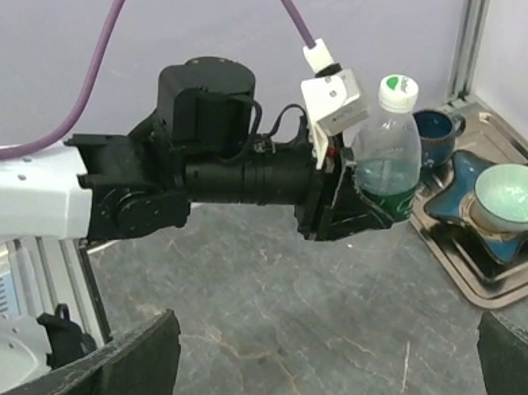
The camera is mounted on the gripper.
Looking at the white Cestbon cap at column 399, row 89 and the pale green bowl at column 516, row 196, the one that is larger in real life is the pale green bowl.
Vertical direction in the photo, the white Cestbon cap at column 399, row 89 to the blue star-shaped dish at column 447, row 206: down.
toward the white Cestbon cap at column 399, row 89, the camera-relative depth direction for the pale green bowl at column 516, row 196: closer
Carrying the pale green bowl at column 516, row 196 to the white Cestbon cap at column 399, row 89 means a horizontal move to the left in the frame.
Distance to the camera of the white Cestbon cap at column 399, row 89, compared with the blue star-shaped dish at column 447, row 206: closer.
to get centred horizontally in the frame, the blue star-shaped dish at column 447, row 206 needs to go left.
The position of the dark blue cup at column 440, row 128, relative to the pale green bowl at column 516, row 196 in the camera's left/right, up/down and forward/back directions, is 8.9 centimetres left, 11.6 centimetres up and 8.9 centimetres forward.
